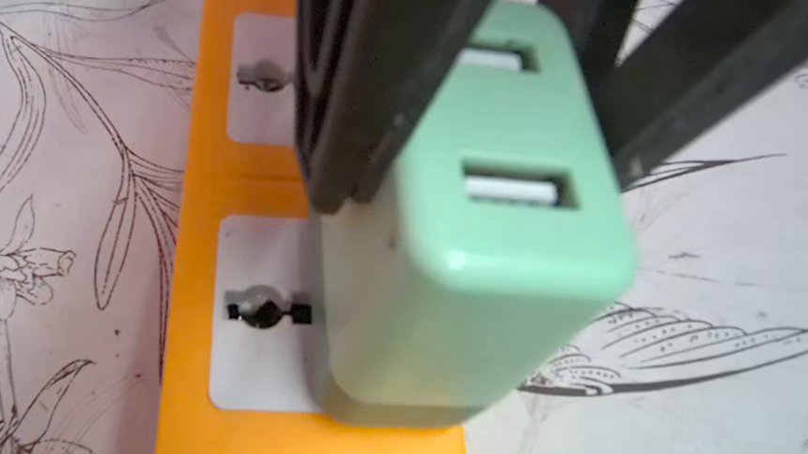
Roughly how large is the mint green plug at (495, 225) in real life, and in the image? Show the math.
Physical span: about 5.2 cm
Edge pixels: (340, 420), (591, 106)
Apparent span = sqrt((591 - 340)^2 + (420 - 106)^2) = 402 px
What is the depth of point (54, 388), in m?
0.143
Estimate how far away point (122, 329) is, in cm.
15.1
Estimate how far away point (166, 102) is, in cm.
19.5
